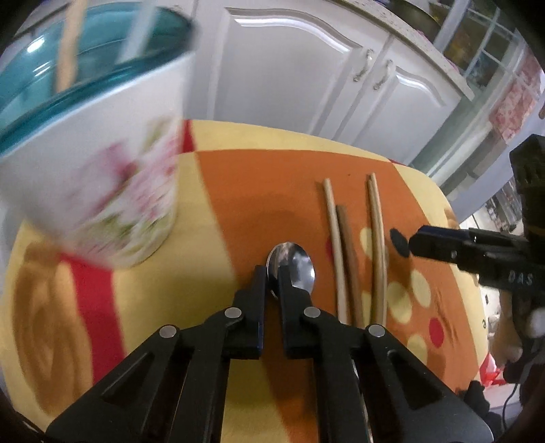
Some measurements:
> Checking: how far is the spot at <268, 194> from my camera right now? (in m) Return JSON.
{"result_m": 0.172}
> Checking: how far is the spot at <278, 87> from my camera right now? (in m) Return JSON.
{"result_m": 0.432}
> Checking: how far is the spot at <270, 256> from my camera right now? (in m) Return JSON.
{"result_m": 0.138}
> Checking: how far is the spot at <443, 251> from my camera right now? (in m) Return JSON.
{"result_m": 0.113}
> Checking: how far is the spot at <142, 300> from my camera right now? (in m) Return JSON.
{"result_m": 0.106}
